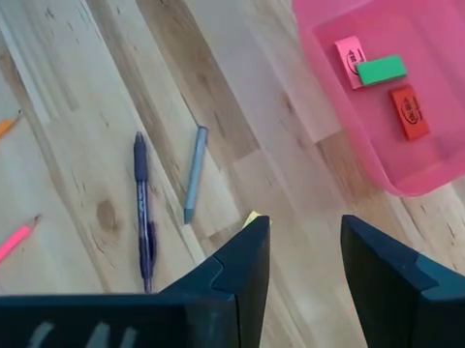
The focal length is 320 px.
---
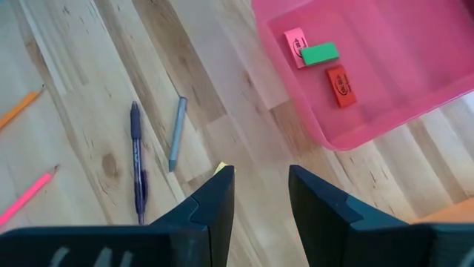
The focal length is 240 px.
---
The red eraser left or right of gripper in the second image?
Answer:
right
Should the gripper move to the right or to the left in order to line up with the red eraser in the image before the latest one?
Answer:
right
